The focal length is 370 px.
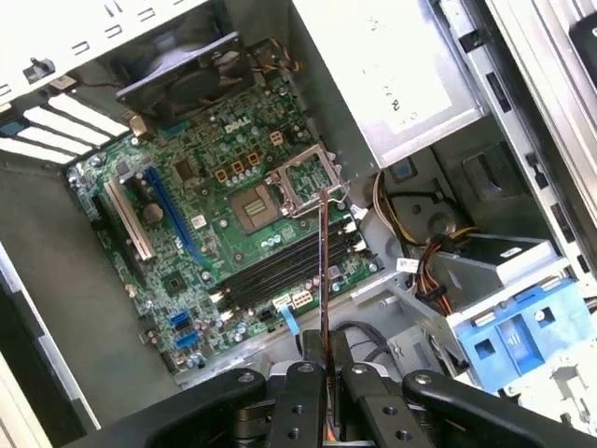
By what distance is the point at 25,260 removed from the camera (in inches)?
10.75

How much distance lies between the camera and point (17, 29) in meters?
0.384

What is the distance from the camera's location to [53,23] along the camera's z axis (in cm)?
38.4

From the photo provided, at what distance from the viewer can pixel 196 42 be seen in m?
0.237

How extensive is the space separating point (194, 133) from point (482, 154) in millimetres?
269

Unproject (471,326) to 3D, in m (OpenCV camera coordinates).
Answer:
(0.112, 0.063, 0.238)

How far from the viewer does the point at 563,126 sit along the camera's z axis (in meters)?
0.222

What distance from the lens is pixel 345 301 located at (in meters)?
0.397

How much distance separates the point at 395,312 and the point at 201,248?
0.713 feet

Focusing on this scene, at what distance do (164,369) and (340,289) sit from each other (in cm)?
19.8

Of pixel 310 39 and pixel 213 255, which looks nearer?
pixel 310 39

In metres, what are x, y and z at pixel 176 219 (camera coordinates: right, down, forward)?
(-0.123, -0.009, 0.369)

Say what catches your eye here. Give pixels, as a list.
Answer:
- ram (324,271)

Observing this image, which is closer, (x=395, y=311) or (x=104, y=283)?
(x=104, y=283)

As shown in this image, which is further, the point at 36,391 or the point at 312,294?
the point at 312,294

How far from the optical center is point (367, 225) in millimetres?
389

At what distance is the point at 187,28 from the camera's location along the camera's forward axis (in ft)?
0.767

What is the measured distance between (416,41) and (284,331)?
0.974ft
